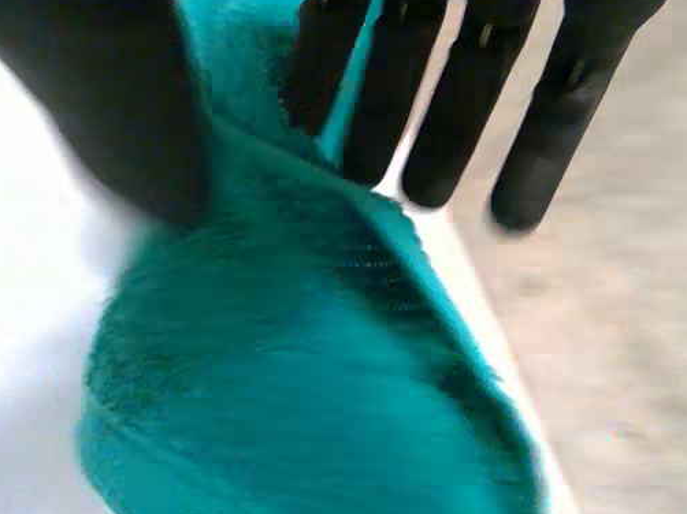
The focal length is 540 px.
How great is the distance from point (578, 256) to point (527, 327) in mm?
110

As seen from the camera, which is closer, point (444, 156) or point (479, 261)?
point (444, 156)

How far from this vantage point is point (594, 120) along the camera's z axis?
65.4 cm

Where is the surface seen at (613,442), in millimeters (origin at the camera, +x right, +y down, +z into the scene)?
(317, 217, 636)

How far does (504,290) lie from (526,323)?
50mm

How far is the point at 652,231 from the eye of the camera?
24.37 inches

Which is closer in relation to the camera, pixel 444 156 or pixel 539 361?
pixel 444 156

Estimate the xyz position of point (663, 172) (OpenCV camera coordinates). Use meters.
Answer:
(0.366, -0.097, 0.614)

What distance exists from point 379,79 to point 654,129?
0.604m

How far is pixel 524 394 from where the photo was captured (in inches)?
27.32

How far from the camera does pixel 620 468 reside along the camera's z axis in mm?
631

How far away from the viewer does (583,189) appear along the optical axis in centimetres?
66.1

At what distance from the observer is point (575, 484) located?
0.658m

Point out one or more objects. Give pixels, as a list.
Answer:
- towel (301,423)

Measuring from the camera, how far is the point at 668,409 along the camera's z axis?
1.990 feet

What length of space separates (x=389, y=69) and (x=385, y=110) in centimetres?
1.0

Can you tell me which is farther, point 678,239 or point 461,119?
point 678,239

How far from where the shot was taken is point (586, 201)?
65.8cm
